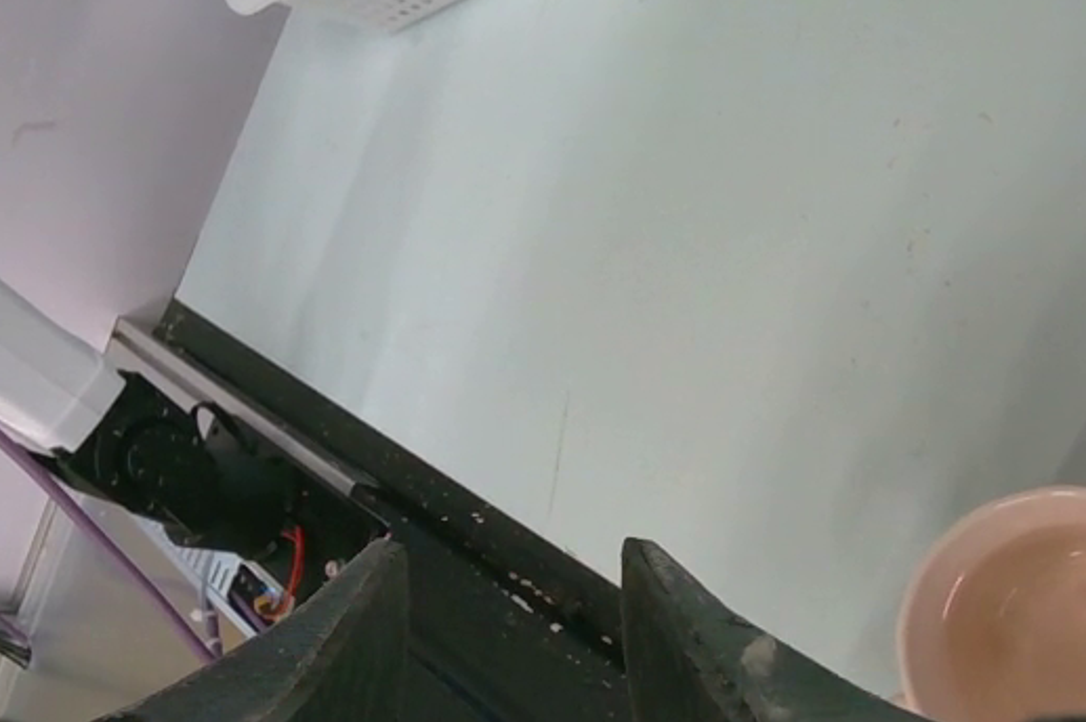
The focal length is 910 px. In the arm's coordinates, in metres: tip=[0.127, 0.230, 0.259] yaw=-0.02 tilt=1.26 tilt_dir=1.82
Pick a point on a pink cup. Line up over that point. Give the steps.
Pink cup: at (1082, 611)
Spot straight below the gripper: (948, 641)
Gap right in the image ≈ 0.046 m
Gap up in the image ≈ 0.007 m
Image right, in the arm's axes = (cos(yaw), sin(yaw)) = (cos(-0.02), sin(-0.02)) = (1.000, -0.020)
Image up, in the arm's axes = (-sin(yaw), cos(yaw)) = (0.020, 1.000)
Move = gap right × image right + gap up × image up = 0.046 × (1.000, -0.020) + 0.007 × (0.020, 1.000) = (0.046, 0.006) m
Target = tip + move = (0.127, 0.230) + (0.046, 0.006) = (0.173, 0.236) m
Length of the move = √(0.046² + 0.006²) = 0.046 m
Already lined up (within 0.02 m)? 0.046 ≥ 0.02, so no
